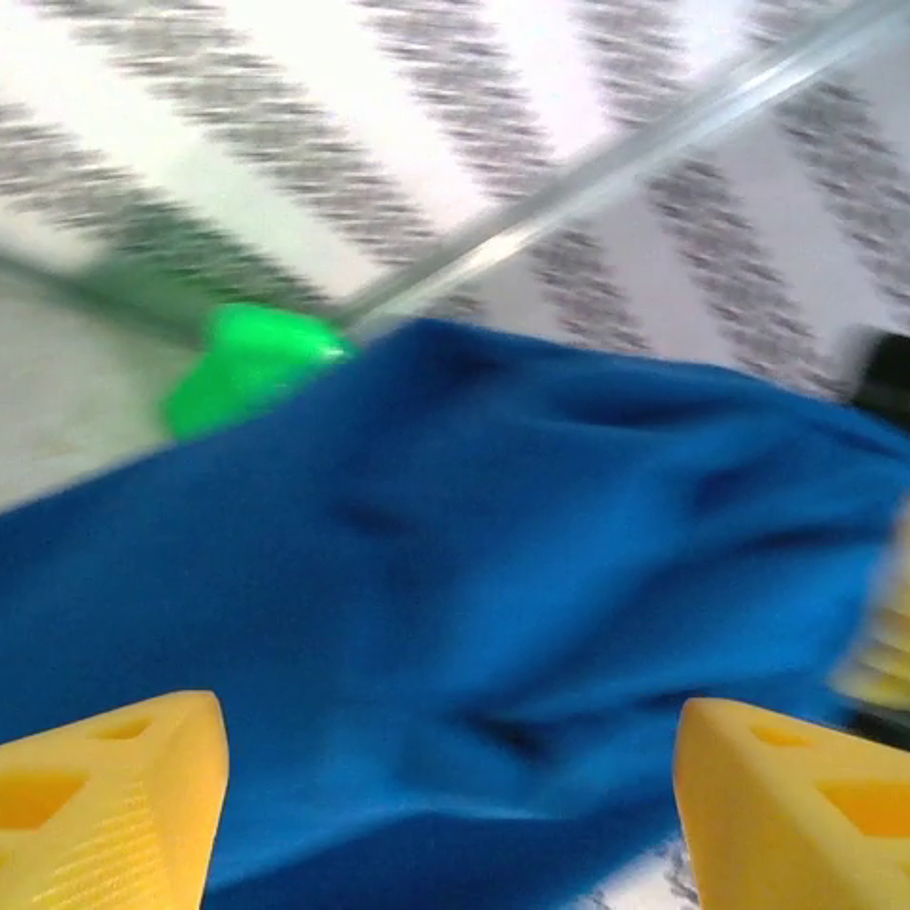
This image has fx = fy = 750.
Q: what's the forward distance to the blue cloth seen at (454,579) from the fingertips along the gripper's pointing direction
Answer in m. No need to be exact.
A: 0.04
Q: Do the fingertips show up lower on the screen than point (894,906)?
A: no
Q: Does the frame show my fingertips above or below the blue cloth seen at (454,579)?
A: below
